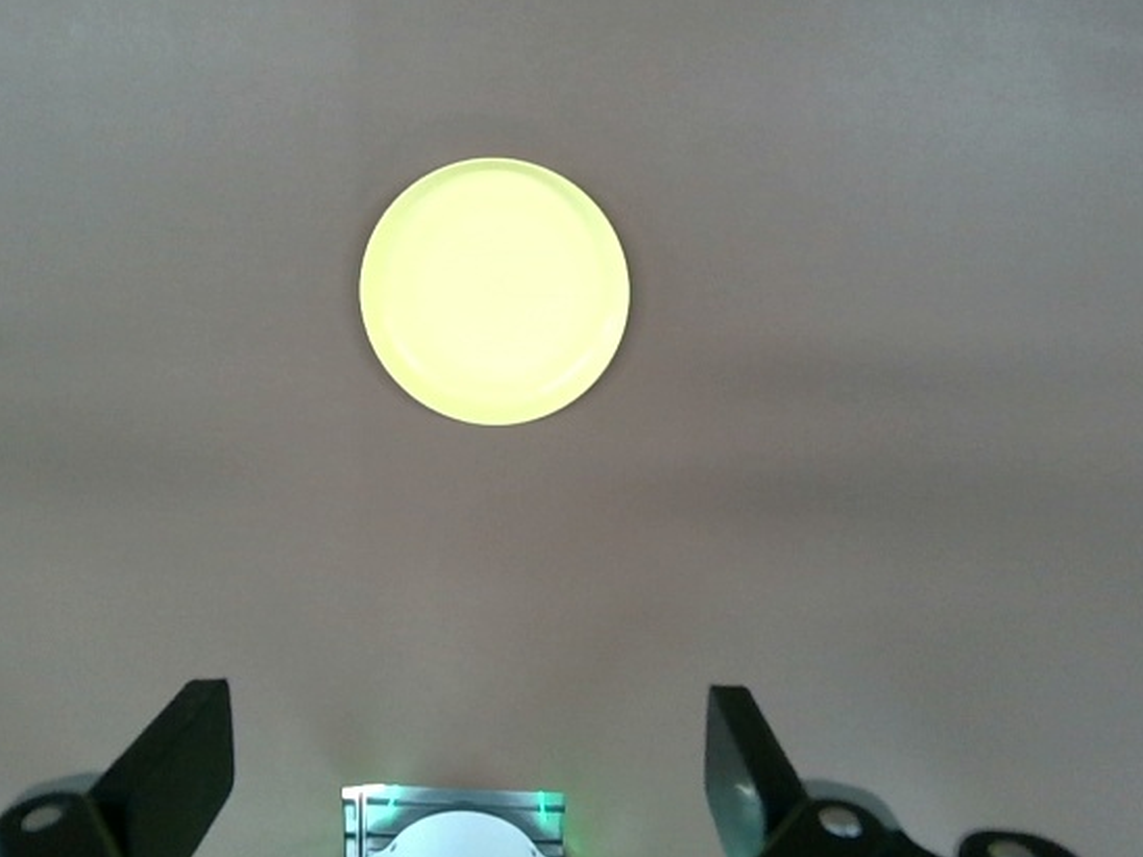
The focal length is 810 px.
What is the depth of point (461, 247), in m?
0.556
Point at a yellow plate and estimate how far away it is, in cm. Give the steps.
Pixel: (495, 267)
Edge pixels: (361, 291), (628, 291)
Span in pixels = 628 - 361 = 267 px
Physical span: about 18.4 cm
Distance from the camera = focal length * physical span / span in pixels = 810 * 18.4 / 267 = 55.8 cm
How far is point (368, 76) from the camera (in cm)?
52.5
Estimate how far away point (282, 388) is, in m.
0.589
